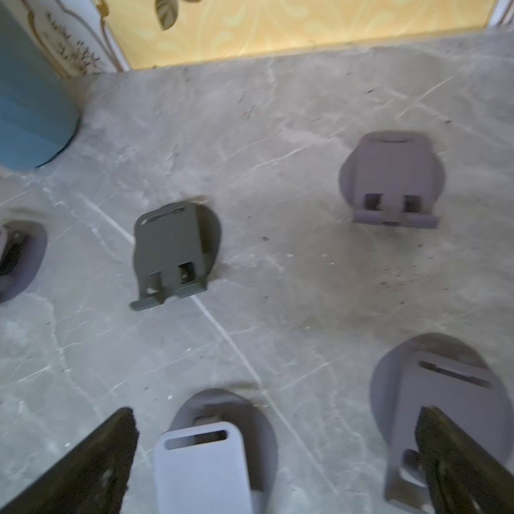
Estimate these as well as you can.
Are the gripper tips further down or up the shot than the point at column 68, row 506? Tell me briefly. The gripper tips are further up in the shot.
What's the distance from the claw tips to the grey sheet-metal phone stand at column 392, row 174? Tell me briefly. The fingertips are 21.5 cm from the grey sheet-metal phone stand at column 392, row 174.
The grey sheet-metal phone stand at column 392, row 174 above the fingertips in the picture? Yes.
